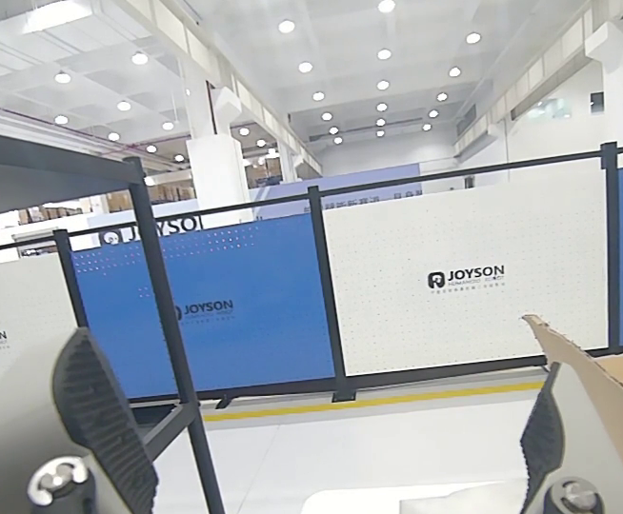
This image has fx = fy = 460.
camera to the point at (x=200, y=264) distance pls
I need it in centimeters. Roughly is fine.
254 cm
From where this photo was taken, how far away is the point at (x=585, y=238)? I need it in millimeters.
2252 mm
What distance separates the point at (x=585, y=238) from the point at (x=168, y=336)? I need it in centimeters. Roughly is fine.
224 cm
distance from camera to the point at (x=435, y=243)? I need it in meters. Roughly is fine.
2.37 m
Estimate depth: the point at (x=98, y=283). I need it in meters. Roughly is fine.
2.58 m
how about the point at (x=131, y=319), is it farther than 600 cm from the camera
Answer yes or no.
No
